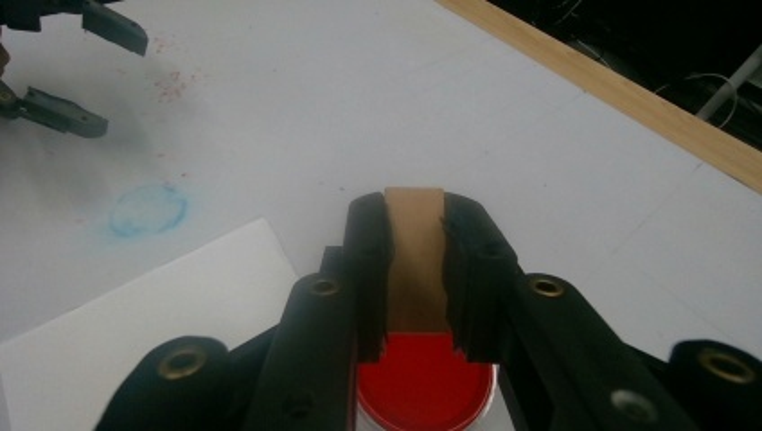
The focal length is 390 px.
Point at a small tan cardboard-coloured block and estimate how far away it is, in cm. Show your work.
Position in the image: (414, 203)
Opposite edges: (414, 188), (418, 330)
Size in pixels = √((418 − 414)² + (330 − 188)²) = 142 px
Real size ≈ 3.5 cm
Depth = focal length × real size / size in pixels = 390 × 3.5 / 142 = 9.6 cm
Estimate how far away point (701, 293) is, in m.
0.256
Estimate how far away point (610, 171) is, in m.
0.320
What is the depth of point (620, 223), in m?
0.286
